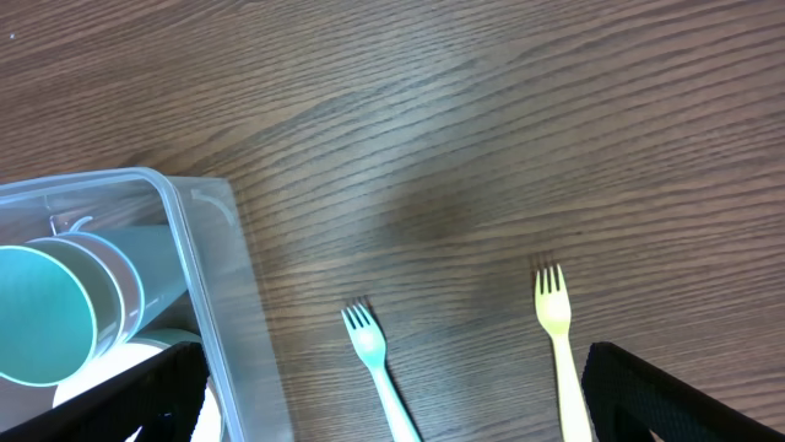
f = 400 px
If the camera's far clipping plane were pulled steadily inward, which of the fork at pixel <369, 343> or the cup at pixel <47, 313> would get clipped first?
the fork
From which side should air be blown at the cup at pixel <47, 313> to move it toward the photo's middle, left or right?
left
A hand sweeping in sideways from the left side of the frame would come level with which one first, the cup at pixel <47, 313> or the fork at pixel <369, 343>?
the cup
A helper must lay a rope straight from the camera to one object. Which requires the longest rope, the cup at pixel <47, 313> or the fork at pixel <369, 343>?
the fork
